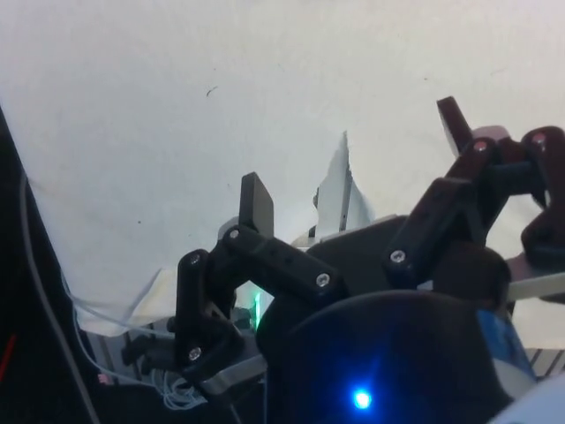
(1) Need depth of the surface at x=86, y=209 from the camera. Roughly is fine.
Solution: Roughly 27 inches from the viewpoint.
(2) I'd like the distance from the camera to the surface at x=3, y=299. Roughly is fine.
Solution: Looks like 43 inches.
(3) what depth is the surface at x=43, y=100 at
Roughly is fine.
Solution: Around 23 inches.
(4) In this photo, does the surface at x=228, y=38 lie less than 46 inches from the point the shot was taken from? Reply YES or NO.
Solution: YES
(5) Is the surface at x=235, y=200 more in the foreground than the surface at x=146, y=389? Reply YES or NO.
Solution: YES
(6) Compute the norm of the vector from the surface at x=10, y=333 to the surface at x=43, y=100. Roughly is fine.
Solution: I get 25 inches.
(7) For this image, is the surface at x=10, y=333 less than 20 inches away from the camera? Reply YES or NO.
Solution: NO
